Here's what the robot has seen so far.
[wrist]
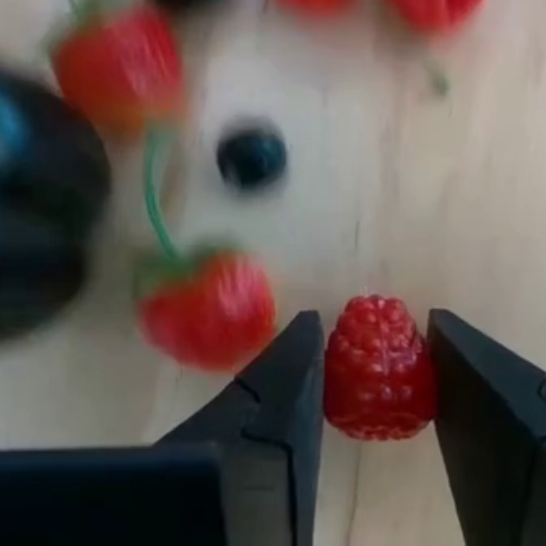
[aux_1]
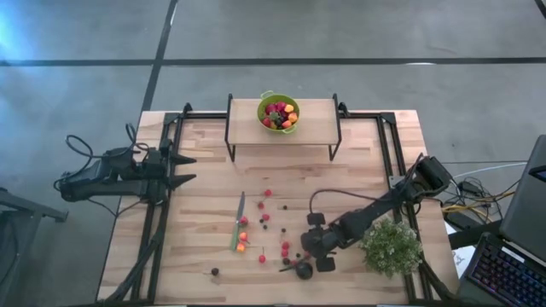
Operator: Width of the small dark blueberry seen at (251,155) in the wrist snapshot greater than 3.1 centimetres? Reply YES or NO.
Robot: NO
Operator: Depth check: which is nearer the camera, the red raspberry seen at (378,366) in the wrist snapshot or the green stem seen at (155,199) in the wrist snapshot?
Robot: Looks like the red raspberry.
